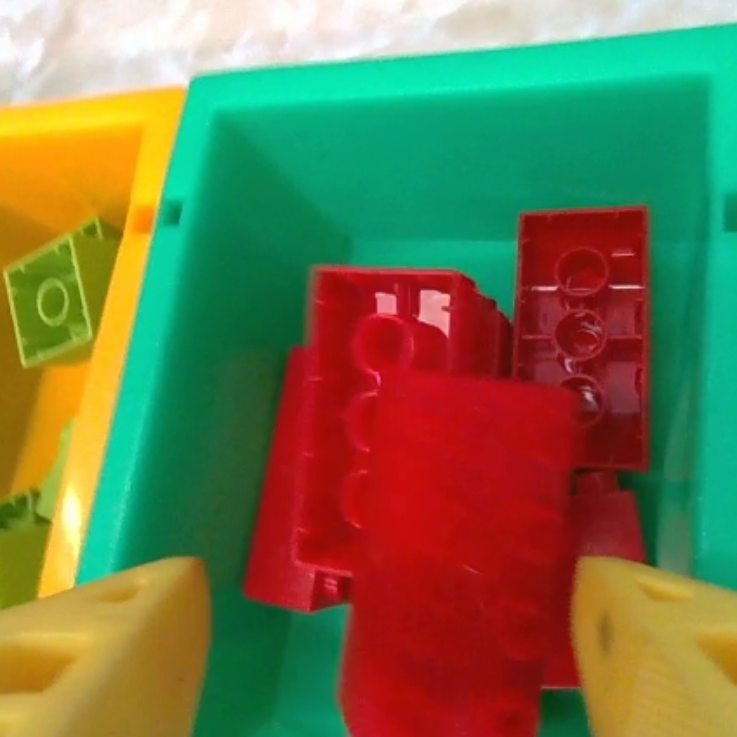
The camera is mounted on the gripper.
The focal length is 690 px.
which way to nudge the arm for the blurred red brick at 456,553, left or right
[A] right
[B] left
A

